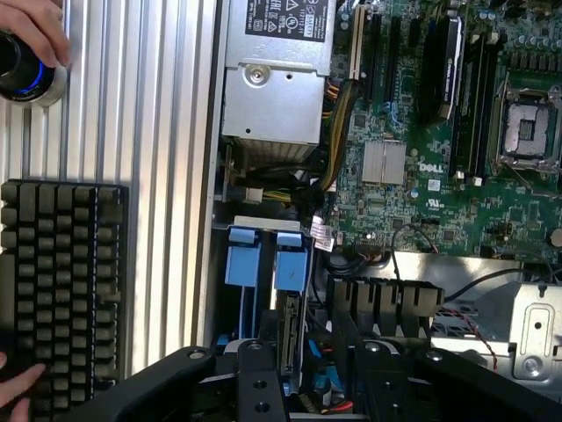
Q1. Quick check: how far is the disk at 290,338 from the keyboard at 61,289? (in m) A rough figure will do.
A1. 0.26

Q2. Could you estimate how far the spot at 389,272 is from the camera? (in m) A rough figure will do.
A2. 0.39

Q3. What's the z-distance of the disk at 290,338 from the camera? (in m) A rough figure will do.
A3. 0.24

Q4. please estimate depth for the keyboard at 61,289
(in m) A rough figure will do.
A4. 0.36

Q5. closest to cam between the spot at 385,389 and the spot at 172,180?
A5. spot at 385,389

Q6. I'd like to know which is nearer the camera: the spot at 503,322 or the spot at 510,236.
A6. spot at 503,322

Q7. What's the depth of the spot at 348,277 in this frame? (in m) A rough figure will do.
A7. 0.33

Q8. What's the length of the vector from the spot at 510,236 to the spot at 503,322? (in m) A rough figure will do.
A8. 0.11

